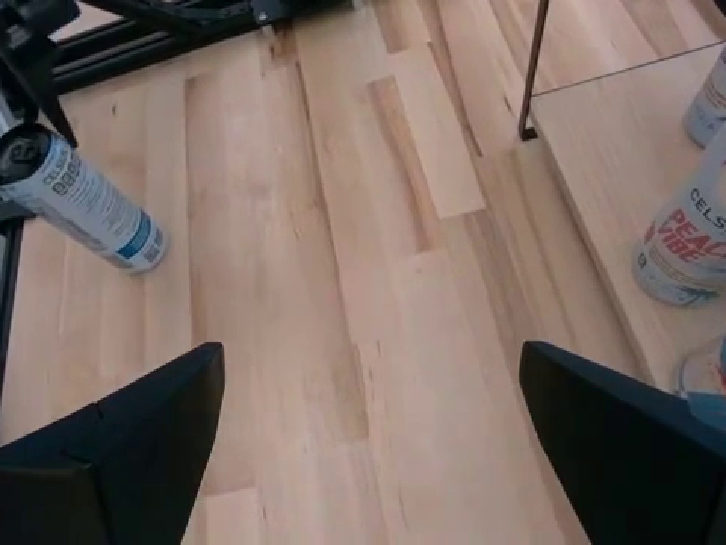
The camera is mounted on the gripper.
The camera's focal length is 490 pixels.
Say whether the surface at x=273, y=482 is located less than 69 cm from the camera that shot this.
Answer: yes
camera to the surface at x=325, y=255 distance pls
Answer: 43.4 cm
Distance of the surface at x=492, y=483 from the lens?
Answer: 34.1 cm
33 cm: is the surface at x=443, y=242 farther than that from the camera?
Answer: yes
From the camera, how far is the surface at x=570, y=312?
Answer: 37.9 cm
